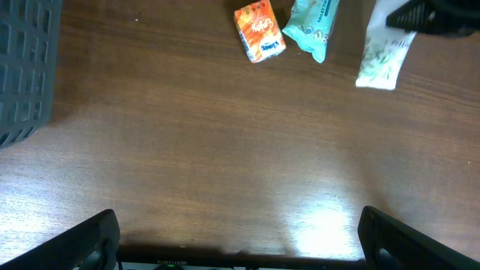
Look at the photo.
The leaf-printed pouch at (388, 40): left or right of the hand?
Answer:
Right.
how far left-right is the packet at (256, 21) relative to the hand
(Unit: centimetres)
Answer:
Right: 2.2 cm.
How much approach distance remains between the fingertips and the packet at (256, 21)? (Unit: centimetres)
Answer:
30.5 cm.
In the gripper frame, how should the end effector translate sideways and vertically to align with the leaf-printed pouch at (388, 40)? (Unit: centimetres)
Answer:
Right: 20.8 cm and up: 4.2 cm.
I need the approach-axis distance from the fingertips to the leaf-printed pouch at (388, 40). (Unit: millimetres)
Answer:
292 mm.
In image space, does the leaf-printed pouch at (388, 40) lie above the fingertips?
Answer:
Yes.
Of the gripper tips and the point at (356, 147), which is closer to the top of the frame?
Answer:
The point at (356, 147).
